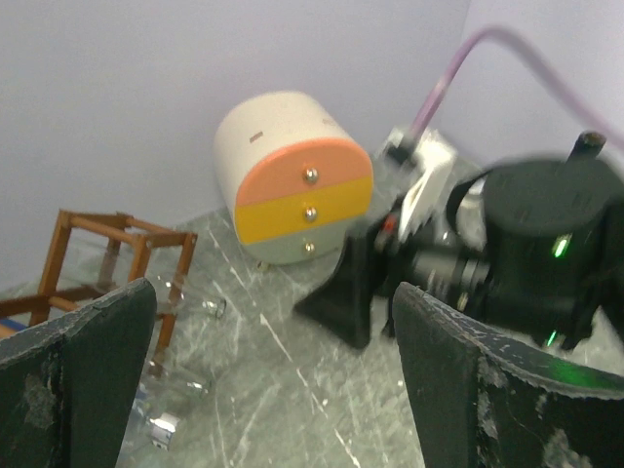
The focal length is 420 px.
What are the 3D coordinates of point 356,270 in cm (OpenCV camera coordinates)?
(3.1, 2.6, 30.1)

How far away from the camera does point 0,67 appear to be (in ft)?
1.740

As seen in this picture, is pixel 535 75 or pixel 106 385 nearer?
pixel 106 385

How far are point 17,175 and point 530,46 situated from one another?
934mm

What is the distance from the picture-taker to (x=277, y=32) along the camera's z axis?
708 mm

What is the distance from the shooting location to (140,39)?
602 millimetres

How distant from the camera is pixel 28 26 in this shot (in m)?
0.523

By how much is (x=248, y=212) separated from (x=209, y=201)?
253 millimetres

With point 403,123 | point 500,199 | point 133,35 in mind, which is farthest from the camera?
point 403,123

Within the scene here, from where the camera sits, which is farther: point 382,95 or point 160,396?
point 382,95

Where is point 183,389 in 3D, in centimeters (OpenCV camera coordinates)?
(-18.3, 22.1, 58.7)

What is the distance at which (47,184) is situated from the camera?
2.144 feet

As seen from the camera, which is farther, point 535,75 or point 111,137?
point 535,75

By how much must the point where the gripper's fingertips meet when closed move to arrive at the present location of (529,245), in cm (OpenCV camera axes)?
(12.4, -1.3, 6.8)

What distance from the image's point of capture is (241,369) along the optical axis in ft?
2.022

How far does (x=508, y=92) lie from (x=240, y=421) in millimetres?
818

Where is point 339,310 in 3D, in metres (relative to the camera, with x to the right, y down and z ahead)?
(0.022, 0.060, 0.333)

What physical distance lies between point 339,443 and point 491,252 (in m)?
0.404

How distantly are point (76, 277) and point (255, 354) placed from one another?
0.936 ft

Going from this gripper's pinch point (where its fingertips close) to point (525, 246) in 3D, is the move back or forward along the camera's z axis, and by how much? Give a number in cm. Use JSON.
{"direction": "forward", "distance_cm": 7.1}

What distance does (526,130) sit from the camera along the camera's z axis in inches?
35.17

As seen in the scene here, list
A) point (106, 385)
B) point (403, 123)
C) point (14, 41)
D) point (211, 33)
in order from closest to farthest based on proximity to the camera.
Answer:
point (106, 385) → point (14, 41) → point (211, 33) → point (403, 123)

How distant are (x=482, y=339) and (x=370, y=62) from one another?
845mm

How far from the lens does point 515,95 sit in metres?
0.886

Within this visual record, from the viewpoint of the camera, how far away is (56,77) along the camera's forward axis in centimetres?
57.2

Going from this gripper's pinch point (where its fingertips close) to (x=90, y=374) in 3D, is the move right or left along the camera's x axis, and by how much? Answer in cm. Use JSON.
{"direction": "left", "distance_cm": 3.8}

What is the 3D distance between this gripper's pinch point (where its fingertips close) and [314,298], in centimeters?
20.5
